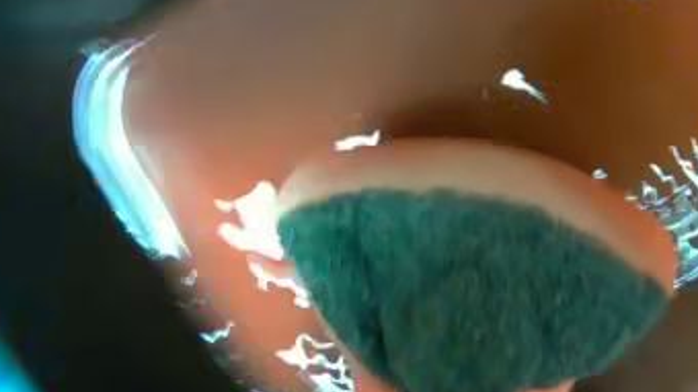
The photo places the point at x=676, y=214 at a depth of 11.8 centimeters.
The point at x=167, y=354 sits 15.6 centimeters from the camera.
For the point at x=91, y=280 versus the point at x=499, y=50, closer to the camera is the point at x=499, y=50.
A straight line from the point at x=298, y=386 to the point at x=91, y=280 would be 5.0 centimeters long.
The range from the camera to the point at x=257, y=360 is 15.1 centimeters.
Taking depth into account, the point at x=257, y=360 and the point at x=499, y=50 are 8.5 centimeters apart.
